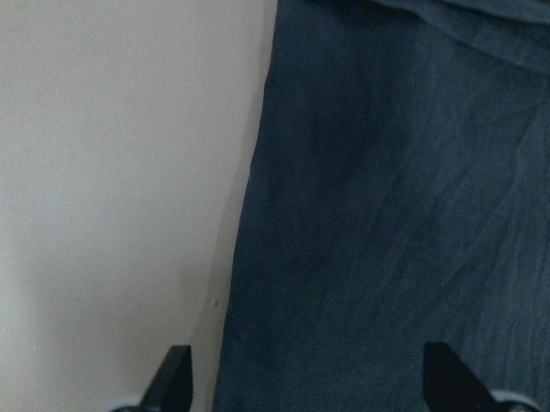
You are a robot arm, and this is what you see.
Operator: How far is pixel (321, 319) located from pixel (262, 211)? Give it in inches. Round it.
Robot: 3 inches
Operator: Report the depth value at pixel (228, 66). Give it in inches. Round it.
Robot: 10 inches
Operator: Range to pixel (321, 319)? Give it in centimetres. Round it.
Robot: 24 centimetres
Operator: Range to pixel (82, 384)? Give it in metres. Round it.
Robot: 0.22 metres
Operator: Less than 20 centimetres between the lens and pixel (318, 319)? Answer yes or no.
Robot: no
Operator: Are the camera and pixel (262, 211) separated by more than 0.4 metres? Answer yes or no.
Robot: no
